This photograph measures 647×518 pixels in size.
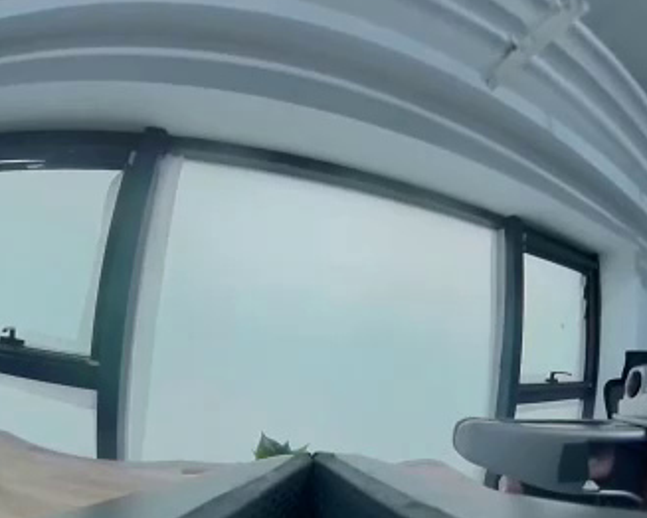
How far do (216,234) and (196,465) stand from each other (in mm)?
780

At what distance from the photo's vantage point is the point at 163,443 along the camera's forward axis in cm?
84.1

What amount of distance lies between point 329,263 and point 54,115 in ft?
3.950

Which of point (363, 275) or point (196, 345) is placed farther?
point (363, 275)

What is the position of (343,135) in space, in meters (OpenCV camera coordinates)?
(0.070, -0.432, 1.032)

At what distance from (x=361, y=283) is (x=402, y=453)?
29.62 inches

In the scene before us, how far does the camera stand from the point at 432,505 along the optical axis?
0.182 feet

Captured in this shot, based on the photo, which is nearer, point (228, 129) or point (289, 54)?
point (289, 54)

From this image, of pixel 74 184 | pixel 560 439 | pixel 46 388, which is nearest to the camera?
pixel 560 439

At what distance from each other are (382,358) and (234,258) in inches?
27.72

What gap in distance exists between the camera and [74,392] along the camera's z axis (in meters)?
0.755

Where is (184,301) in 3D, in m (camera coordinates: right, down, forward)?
(-0.492, 0.141, 0.989)

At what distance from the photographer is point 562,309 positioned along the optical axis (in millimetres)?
1532

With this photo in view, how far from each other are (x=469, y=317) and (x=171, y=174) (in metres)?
1.418

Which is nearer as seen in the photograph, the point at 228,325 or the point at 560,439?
the point at 560,439

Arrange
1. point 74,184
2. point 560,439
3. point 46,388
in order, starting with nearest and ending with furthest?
point 560,439
point 46,388
point 74,184

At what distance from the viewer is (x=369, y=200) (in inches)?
50.89

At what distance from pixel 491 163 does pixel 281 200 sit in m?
0.841

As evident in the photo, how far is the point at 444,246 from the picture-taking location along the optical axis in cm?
136.0

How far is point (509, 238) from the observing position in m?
1.430

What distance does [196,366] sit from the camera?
37.21 inches

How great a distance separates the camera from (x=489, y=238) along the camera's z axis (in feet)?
4.800

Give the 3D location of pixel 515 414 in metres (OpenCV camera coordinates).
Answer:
(0.953, 0.718, 1.197)
